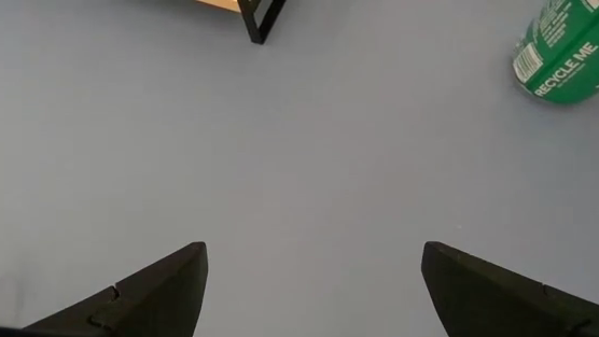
The green can located at (568, 58) is the target. How far do I shift sideways and vertically to align?
16.1 centimetres right, then 6.3 centimetres up
Along the approach vector, what's the offset from the TCP to the green can located at (568, 58)?
12.8 centimetres
